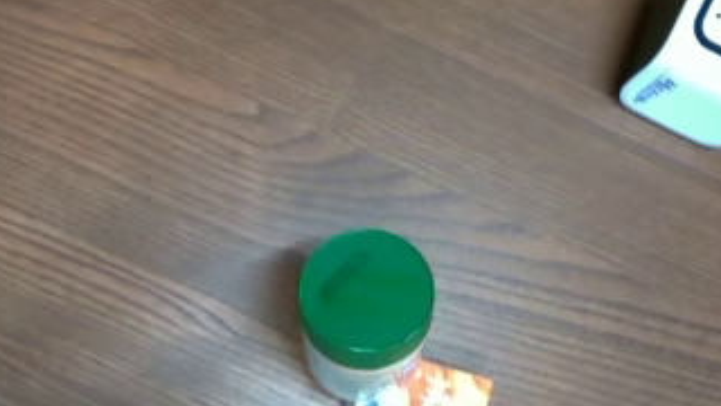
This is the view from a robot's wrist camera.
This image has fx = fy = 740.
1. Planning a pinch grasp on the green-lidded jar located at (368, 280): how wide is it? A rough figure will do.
6 cm
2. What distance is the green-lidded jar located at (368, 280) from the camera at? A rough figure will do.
36 cm
